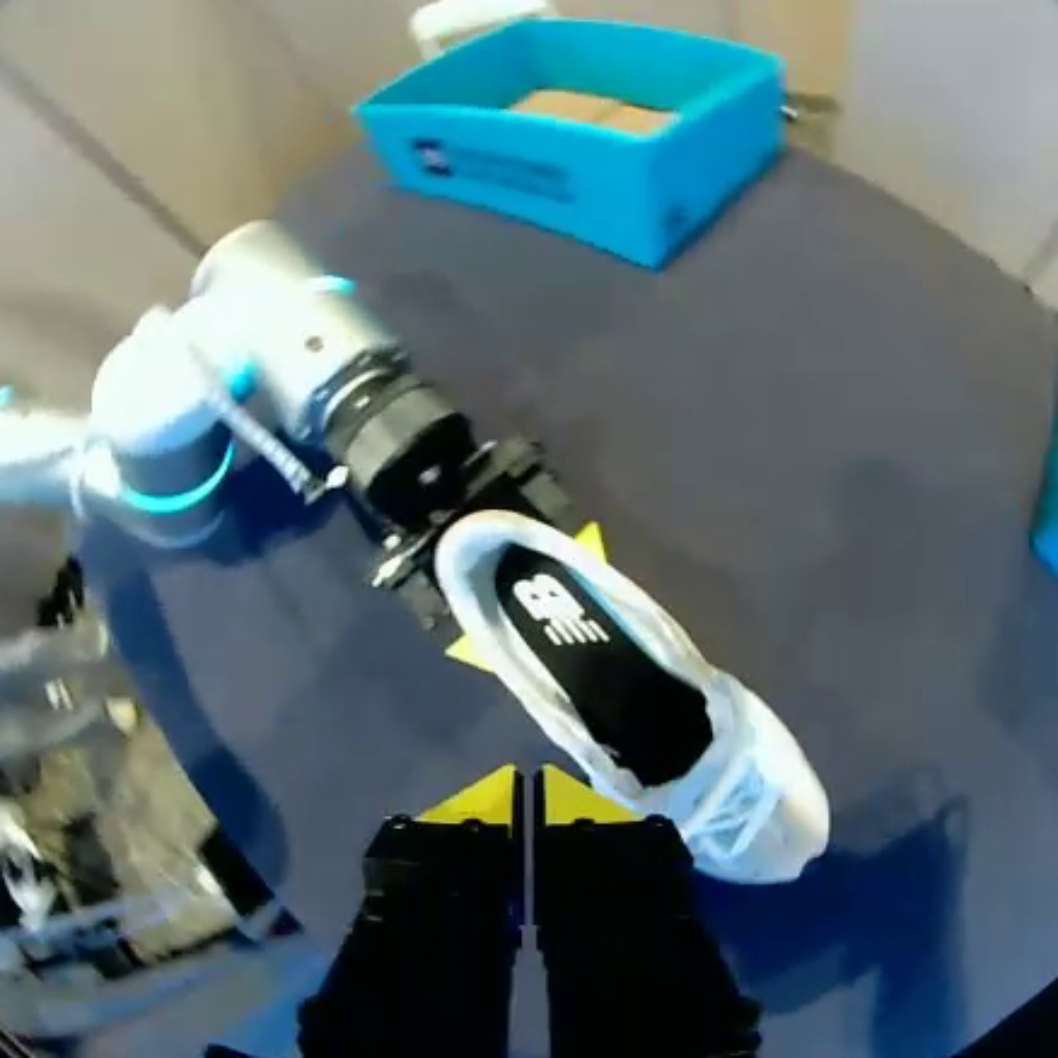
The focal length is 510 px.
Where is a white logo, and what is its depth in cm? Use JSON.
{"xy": [549, 602], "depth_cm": 30.5}
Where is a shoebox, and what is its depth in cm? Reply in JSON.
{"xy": [585, 167], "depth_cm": 30.4}
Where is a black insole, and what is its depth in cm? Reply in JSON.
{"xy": [619, 687], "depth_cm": 28.5}
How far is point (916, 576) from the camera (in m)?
0.295
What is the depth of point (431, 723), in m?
0.350
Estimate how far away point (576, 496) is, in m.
0.359
